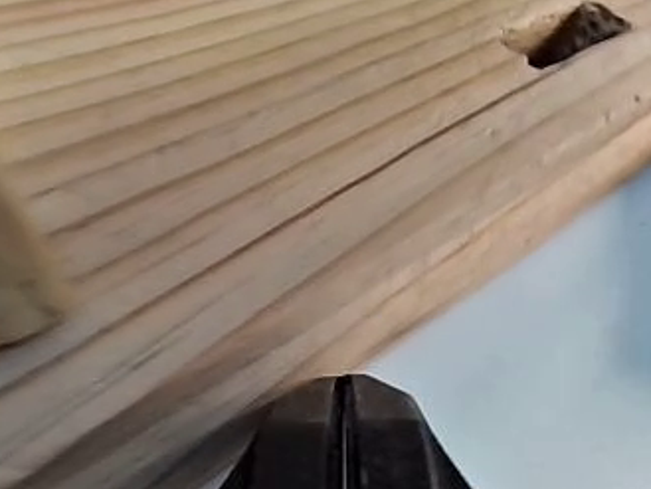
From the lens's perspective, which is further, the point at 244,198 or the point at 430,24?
the point at 430,24

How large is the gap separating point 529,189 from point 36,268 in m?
0.083

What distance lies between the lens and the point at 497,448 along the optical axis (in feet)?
0.325

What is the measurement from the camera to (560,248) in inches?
5.48

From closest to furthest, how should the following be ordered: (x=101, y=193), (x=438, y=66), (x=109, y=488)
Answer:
(x=109, y=488) → (x=101, y=193) → (x=438, y=66)

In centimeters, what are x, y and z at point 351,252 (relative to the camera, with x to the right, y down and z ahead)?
(0.4, 0.1, 9.6)

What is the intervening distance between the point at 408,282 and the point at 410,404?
0.90 inches

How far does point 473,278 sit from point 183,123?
63 millimetres

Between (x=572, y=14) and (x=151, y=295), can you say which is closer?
(x=151, y=295)

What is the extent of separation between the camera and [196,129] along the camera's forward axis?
4.38 inches

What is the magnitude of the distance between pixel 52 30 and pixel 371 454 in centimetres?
10.4

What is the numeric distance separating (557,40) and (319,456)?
0.416 ft

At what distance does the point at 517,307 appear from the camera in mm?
124

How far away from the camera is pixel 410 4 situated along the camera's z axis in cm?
15.1

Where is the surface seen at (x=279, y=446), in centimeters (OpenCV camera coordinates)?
(-0.6, 2.6, 7.3)

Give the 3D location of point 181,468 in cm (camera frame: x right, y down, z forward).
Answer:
(-2.1, 3.2, 8.1)

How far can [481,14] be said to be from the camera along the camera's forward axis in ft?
0.497

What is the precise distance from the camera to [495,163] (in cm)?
11.5

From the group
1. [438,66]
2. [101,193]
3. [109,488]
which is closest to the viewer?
[109,488]

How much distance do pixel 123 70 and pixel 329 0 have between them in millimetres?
52

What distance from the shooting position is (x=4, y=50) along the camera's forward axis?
120 millimetres

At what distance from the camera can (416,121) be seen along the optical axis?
12.0 centimetres

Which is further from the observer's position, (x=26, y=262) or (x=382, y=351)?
(x=382, y=351)
